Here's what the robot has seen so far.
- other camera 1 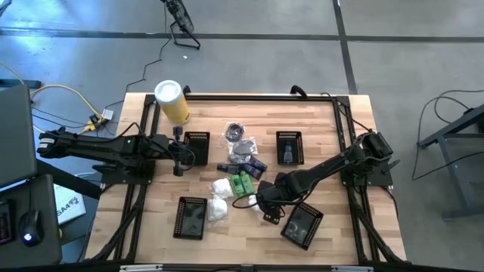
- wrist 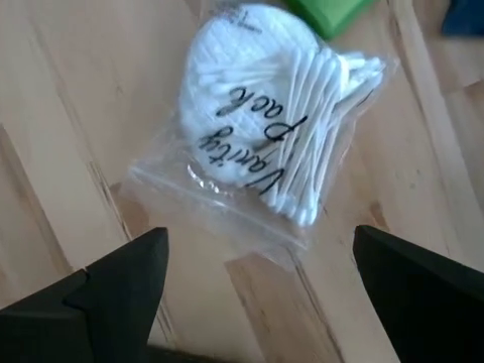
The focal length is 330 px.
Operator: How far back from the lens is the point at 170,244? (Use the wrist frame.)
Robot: Around 18.4 cm
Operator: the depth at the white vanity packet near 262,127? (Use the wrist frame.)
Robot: Around 14.9 cm
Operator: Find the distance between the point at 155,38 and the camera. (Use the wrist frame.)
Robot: Around 16.7 cm
